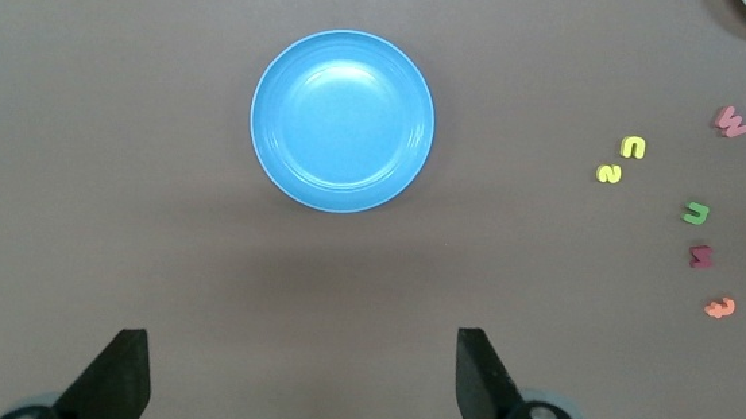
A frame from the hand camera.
TCP correction for the blue plate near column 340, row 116: right 13 millimeters, up 55 millimeters
